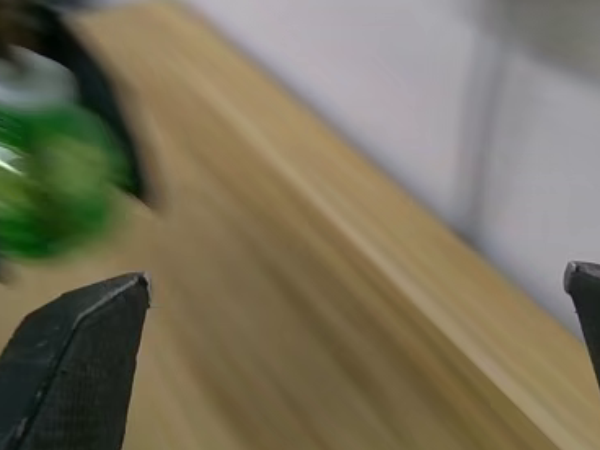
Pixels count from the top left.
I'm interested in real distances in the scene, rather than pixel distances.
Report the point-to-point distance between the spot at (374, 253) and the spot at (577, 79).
It's about 156 mm.
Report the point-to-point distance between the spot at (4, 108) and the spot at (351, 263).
It's about 244 mm.
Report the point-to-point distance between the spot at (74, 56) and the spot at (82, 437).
It's about 158 mm.
